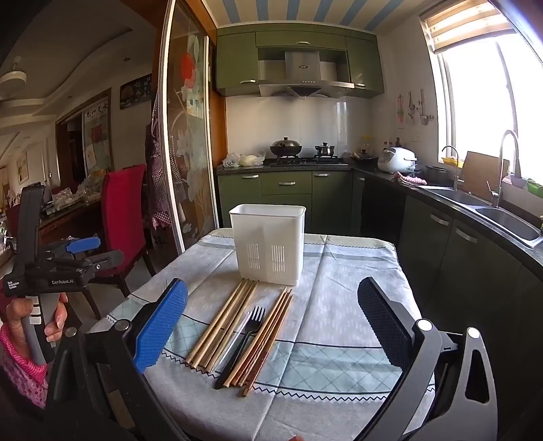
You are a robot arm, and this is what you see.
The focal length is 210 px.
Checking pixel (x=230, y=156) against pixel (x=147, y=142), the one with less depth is pixel (x=147, y=142).
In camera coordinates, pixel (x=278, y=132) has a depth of 2.21m.
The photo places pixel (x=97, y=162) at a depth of 2.36m.
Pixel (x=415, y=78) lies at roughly 1.17m from the camera.
